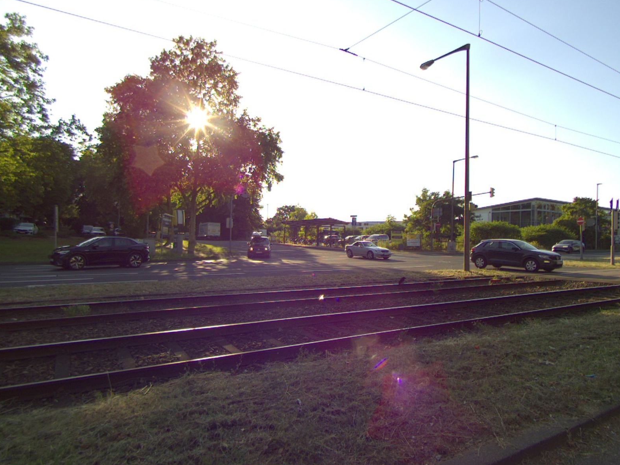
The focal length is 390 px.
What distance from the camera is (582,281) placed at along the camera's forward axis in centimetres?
1460

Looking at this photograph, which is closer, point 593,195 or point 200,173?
point 200,173

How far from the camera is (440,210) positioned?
4649cm

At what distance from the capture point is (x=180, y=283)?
10298mm

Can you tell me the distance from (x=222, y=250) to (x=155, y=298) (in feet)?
81.3

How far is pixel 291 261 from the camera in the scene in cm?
2331

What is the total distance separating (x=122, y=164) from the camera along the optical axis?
35.2 metres

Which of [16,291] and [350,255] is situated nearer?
[16,291]

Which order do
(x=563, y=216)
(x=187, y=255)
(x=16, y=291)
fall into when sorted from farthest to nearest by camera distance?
(x=563, y=216) > (x=187, y=255) > (x=16, y=291)

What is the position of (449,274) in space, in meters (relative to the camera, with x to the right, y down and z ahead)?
(5.47, 1.61, 15.70)

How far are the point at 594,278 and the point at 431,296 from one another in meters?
8.38

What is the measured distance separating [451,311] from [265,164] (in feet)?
117

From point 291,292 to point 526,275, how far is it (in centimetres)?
1084

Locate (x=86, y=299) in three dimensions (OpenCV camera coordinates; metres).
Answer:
(-5.05, 1.46, 8.48)

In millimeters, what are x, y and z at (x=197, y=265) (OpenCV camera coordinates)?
(-5646, 1592, 19186)

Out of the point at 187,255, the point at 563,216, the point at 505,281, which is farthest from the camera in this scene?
the point at 563,216

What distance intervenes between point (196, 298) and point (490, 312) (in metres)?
6.62

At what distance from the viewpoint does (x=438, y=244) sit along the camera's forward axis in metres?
47.4

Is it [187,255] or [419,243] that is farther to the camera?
[419,243]

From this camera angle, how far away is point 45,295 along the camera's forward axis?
27.3 feet

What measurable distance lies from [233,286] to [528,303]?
741 cm

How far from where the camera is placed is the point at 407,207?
50244mm

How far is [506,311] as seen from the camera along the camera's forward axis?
308 inches
